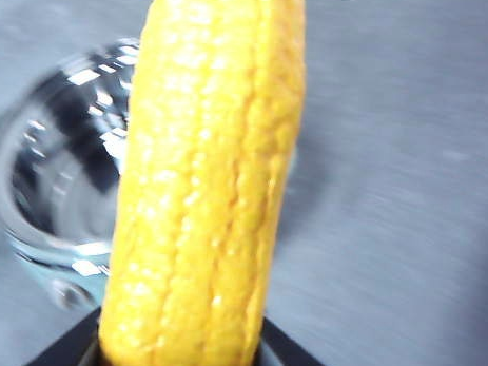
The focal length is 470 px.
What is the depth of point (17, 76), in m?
0.741
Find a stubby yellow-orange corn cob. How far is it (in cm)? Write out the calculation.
Pixel: (218, 83)
Endpoints: (119, 198), (276, 222)
Apparent size = √((276 − 119)² + (222 − 198)²) = 159 px
True size ≈ 3.3 cm
Depth = focal length × true size / apparent size = 470 × 3.3 / 159 = 9.8 cm
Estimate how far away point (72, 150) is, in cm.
50.7
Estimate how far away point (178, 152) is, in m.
0.093
